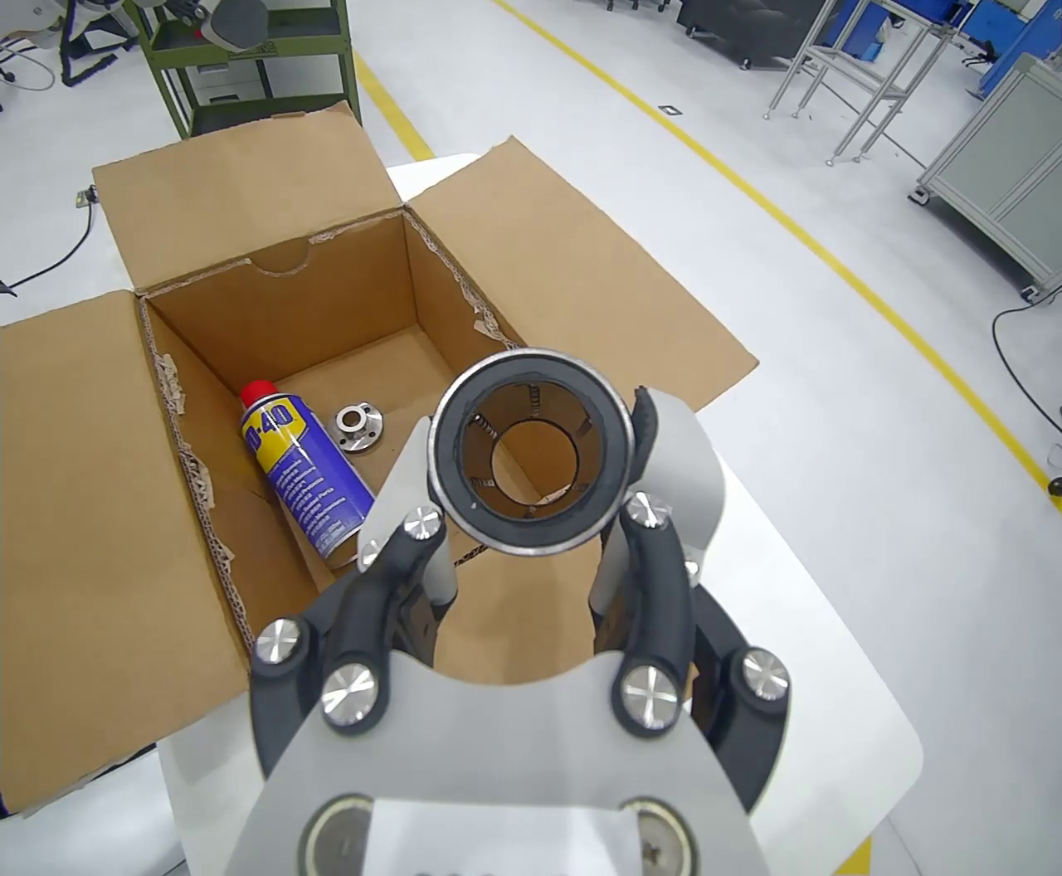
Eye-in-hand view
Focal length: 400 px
Q1. Tell me if the round metal flange seen at 359,424 is wider than 20 mm.
A1. Yes

Q2. Which is at a greater distance from the camera, the spray can seen at 311,475 or the round metal flange seen at 359,424?
A2. The round metal flange lies farther out.

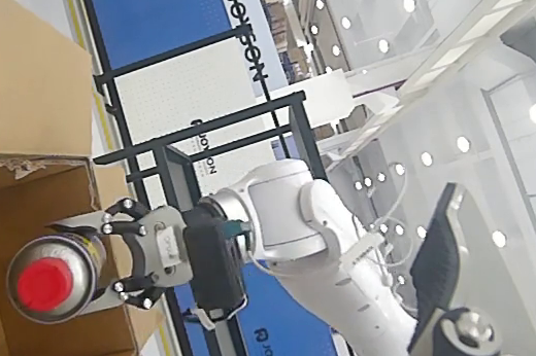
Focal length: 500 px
Q3. Which is at a greater distance from the camera, the red cap seen at 46,279 or the box seen at 0,162?
A3. The box lies farther out.

